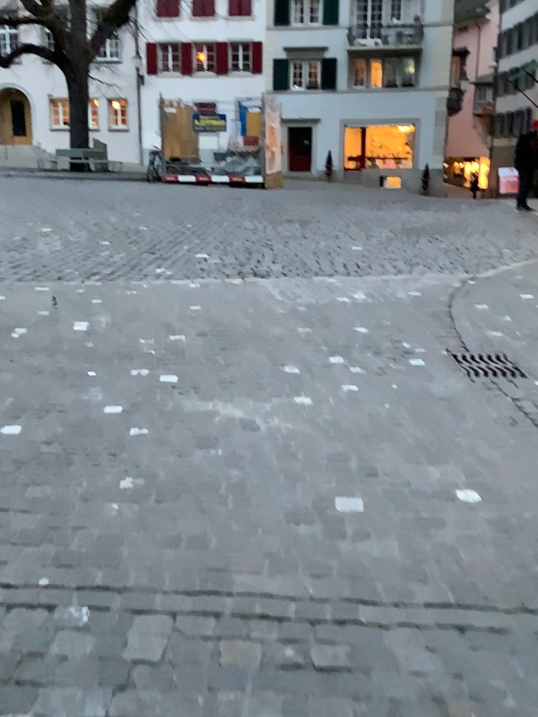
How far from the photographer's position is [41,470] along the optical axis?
3.03 meters

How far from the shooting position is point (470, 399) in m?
4.12

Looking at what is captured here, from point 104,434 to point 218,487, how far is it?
72 cm

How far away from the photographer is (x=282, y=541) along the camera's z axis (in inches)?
102

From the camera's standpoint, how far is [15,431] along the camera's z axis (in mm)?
3407

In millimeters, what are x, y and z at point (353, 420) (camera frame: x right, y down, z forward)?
(416, 303, 3743)

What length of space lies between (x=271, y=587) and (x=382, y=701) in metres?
0.54

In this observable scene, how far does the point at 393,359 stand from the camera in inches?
186

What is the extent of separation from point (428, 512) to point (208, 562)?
0.87 m

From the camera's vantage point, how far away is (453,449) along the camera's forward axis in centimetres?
344

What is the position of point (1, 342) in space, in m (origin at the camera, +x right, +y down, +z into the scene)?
(-1.65, -0.10, 4.67)

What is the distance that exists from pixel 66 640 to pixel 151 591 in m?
0.31

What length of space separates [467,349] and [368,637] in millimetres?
3106

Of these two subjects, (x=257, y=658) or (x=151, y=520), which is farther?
(x=151, y=520)

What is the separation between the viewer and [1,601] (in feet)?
7.19

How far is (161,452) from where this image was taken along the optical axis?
326 cm

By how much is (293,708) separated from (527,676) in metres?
0.61

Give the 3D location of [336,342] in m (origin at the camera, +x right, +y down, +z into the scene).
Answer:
(0.44, -0.11, 5.00)

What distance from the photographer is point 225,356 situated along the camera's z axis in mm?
4643
